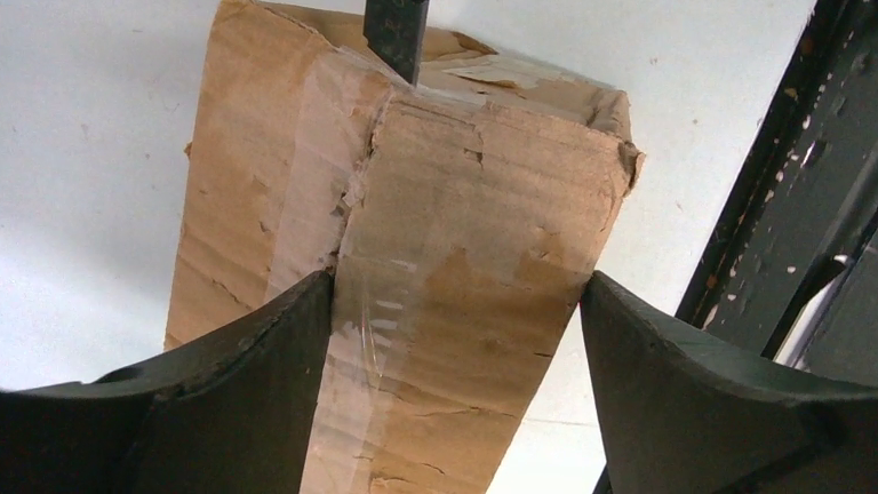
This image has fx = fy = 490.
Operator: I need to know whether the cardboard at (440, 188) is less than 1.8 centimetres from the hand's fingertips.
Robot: no
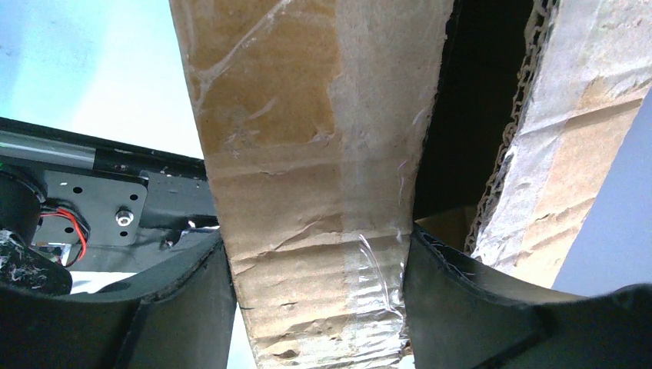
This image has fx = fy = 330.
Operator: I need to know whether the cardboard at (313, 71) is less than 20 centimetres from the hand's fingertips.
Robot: yes
